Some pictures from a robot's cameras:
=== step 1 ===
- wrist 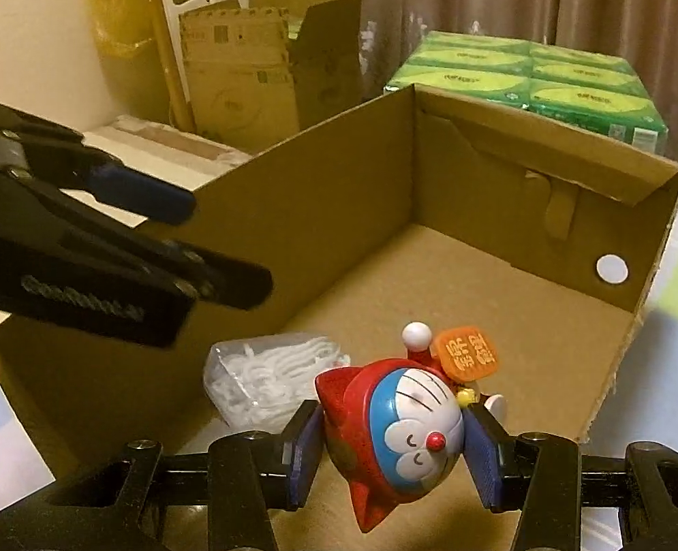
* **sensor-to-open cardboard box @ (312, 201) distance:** 33.2 cm
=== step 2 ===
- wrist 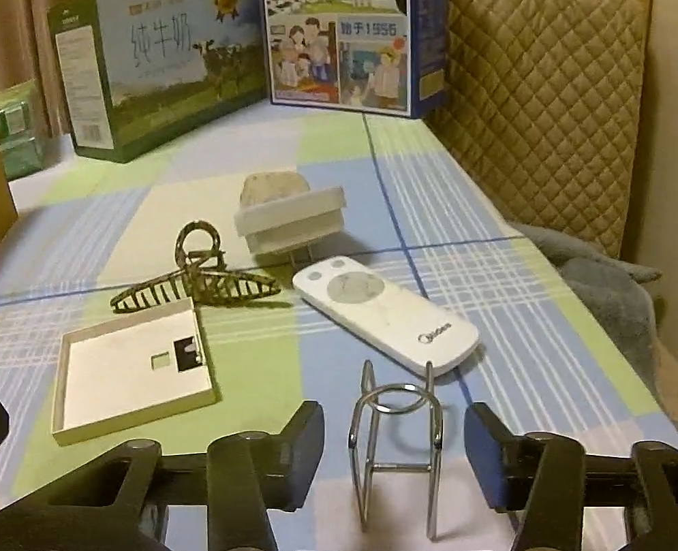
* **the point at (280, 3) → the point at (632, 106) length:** 56.1 cm
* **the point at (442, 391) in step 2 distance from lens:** 23.3 cm
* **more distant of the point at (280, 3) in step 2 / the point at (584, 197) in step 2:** The point at (584, 197) in step 2
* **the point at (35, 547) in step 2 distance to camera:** 5.3 cm
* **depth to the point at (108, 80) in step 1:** 144.4 cm
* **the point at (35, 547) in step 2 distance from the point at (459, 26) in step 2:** 72.4 cm
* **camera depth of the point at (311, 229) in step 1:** 34.3 cm
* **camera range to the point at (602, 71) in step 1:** 48.9 cm
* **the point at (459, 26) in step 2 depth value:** 63.4 cm
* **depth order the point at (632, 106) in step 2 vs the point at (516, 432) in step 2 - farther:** The point at (632, 106) in step 2
